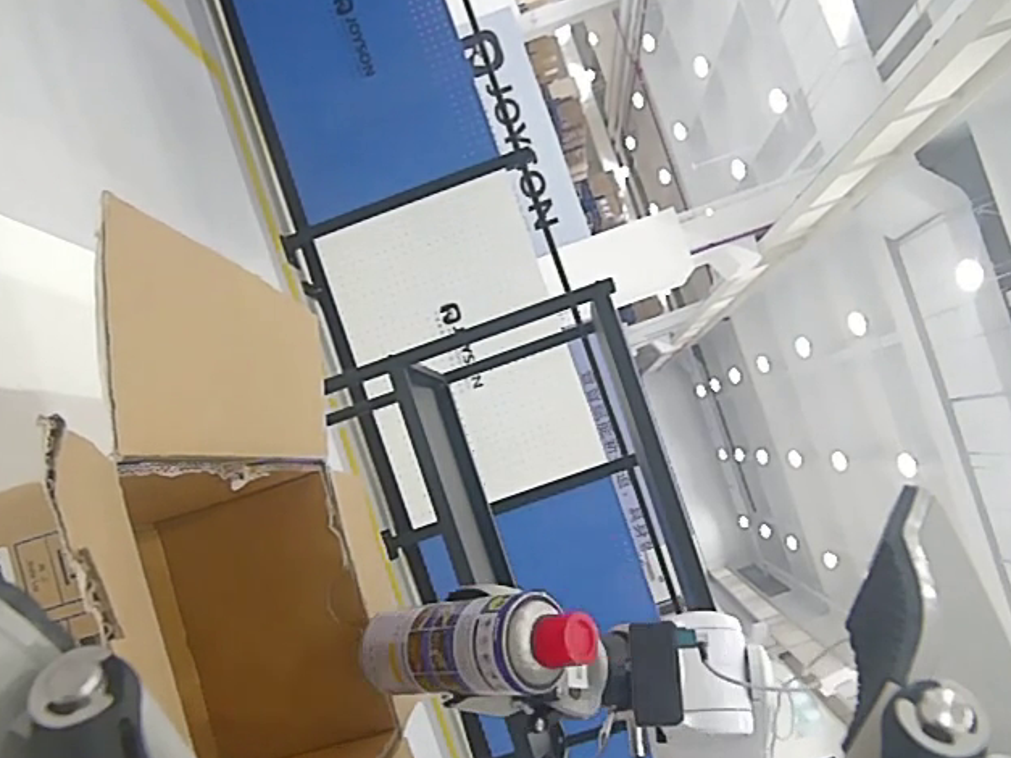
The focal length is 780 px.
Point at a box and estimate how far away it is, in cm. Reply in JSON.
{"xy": [215, 553], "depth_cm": 63.2}
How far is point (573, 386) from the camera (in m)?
3.402
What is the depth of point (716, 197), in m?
6.158
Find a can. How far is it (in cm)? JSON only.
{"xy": [500, 642], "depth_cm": 49.5}
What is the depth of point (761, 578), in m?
6.601
